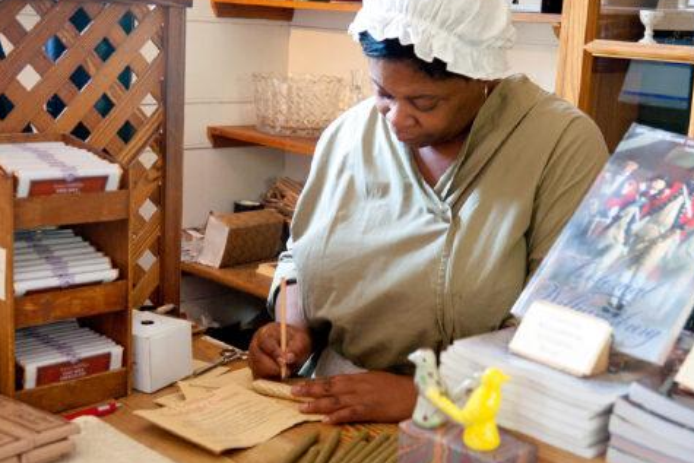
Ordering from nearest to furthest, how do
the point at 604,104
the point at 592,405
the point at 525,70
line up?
the point at 592,405 → the point at 604,104 → the point at 525,70

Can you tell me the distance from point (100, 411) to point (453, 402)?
30.5 inches

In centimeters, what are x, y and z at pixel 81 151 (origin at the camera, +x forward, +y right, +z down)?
(186, -48, -15)

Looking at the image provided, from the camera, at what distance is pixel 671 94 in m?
2.52

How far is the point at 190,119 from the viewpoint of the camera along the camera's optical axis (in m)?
3.77

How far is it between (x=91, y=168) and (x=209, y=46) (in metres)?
2.14

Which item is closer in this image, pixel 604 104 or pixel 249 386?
pixel 249 386

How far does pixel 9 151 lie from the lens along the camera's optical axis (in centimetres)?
179

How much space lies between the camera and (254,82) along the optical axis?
3.83 metres

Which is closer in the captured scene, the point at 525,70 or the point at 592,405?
the point at 592,405

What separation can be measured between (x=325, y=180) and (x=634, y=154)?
88 centimetres

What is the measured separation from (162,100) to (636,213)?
1245 mm

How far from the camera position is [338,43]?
12.6 feet

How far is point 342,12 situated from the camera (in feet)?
12.3

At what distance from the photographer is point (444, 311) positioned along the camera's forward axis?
5.99ft

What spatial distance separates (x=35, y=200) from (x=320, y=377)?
0.63 metres

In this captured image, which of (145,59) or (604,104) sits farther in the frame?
(604,104)

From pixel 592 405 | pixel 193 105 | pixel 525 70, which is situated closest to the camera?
pixel 592 405

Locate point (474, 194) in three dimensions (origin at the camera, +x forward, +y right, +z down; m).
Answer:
(1.82, 0.23, -0.07)

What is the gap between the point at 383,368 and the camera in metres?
1.94

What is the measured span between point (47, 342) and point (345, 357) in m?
0.57

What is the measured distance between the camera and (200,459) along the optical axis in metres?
1.53

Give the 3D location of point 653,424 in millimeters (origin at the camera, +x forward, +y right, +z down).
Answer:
(1088, 329, 207)
